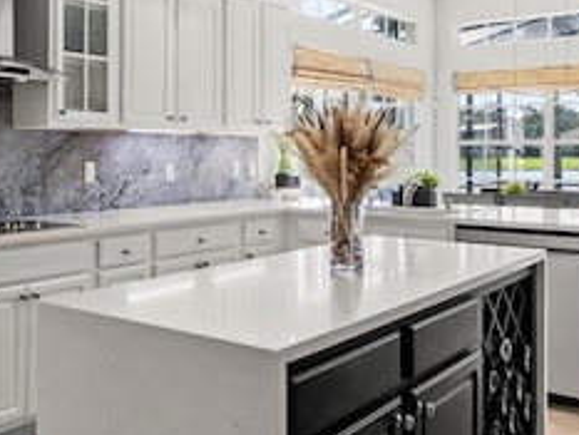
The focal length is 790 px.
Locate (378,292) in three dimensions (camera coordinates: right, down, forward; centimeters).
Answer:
(22, 18, 207)

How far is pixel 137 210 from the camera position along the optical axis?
4.71 m

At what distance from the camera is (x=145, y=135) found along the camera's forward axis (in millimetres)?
4908

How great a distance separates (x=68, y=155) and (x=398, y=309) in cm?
289

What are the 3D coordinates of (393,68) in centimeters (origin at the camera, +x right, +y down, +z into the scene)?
(101, -151, 802)

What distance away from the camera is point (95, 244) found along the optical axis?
11.9ft

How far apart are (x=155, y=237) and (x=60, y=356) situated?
7.51 ft

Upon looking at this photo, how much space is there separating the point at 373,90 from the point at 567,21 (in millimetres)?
2275

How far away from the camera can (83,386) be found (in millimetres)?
1722

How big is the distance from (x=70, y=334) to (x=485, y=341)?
1353 millimetres

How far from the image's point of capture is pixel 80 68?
3.95 m

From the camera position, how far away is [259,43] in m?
5.37

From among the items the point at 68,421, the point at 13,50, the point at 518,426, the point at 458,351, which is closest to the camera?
the point at 68,421

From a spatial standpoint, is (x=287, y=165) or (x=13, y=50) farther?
(x=287, y=165)

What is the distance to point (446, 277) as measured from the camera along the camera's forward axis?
7.61ft

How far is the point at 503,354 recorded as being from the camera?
2.69 meters

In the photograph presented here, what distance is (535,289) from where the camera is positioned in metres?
2.99

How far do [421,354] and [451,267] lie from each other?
0.52 m

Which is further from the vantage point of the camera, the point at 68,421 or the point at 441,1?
the point at 441,1

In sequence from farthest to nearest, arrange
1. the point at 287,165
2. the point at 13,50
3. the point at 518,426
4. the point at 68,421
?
the point at 287,165, the point at 13,50, the point at 518,426, the point at 68,421

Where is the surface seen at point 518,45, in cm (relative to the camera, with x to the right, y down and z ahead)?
(235, -182, 857)

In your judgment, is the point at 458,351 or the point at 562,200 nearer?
the point at 458,351

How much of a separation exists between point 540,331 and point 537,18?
625 centimetres
